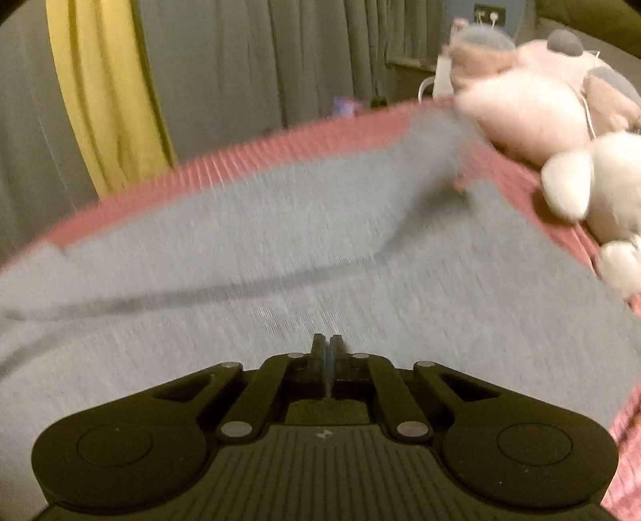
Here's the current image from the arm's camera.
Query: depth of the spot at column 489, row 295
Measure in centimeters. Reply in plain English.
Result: Estimated at 18.1cm.
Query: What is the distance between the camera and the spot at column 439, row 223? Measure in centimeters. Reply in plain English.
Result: That's 23.0cm.
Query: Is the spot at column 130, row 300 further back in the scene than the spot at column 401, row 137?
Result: No
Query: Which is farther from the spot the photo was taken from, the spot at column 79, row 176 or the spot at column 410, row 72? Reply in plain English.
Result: I think the spot at column 410, row 72.
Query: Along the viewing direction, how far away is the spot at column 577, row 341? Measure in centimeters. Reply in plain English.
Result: 14.5cm from the camera.
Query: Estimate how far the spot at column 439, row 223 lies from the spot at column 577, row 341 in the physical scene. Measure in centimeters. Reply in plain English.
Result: Estimated: 14.4cm.
